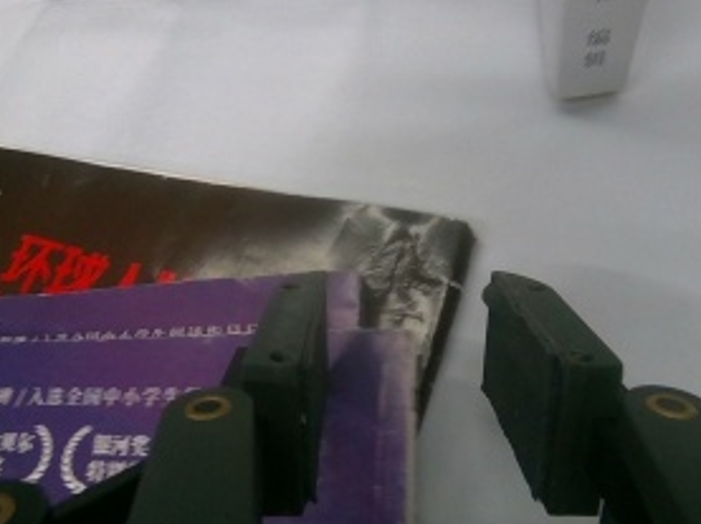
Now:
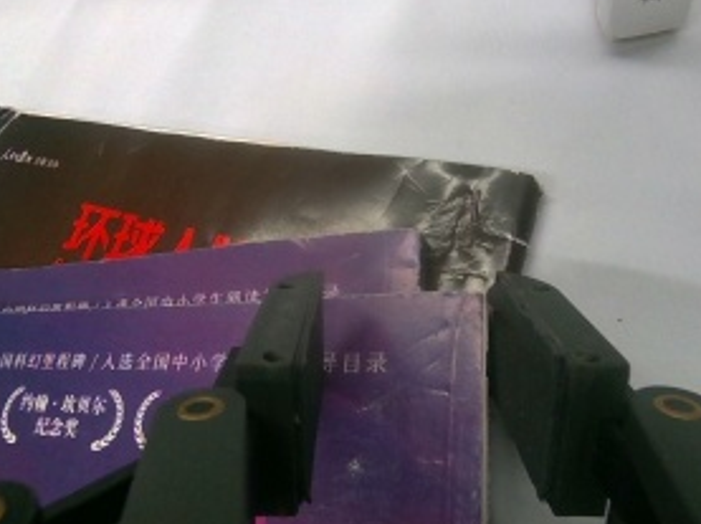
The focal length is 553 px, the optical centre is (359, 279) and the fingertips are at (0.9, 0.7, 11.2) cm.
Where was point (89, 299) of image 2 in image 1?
[27, 333]
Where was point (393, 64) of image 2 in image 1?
[340, 111]
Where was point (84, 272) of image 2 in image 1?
[22, 304]
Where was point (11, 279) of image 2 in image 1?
out of view
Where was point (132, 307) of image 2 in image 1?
[69, 341]
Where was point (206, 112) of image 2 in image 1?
[153, 149]
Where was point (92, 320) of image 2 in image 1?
[20, 353]
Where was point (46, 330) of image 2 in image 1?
out of view
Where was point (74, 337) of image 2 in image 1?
[0, 371]
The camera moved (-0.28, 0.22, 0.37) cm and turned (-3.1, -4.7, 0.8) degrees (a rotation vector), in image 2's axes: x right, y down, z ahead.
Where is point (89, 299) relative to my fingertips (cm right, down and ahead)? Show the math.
In image 1: (27, 333)
Lens distortion: small
With the camera's turn undone = (27, 333) rotated by (3.1, 4.7, -0.8) degrees = (88, 305)
Shift in y = 305 - 299 = 6 px, too small to triangulate
Depth ~ 14.5 cm
Right of the camera = (x - centre x) * depth / focal length = (89 - 359) * 14.5 / 553 = -7.1 cm
Down from the camera = (y - centre y) * depth / focal length = (299 - 279) * 14.5 / 553 = 0.5 cm
Offset = (right, down, depth) - fingertips = (-7.1, 0.5, 14.5) - (0.9, 0.7, 11.2) = (-8.0, -0.2, 3.3) cm
Between the fingers? no
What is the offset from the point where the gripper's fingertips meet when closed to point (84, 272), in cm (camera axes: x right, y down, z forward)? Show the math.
In image 1: (22, 304)
Lens distortion: small
With the camera's turn undone = (22, 304) rotated by (3.1, 4.7, -0.8) degrees = (82, 278)
Shift in y = 278 - 272 = 6 px, too small to triangulate
Depth ~ 15.6 cm
Right of the camera = (x - centre x) * depth / focal length = (84 - 359) * 15.6 / 553 = -7.8 cm
Down from the camera = (y - centre y) * depth / focal length = (272 - 279) * 15.6 / 553 = -0.2 cm
Offset = (right, down, depth) - fingertips = (-7.8, -0.2, 15.6) - (0.9, 0.7, 11.2) = (-8.7, -0.9, 4.4) cm
Between the fingers? no
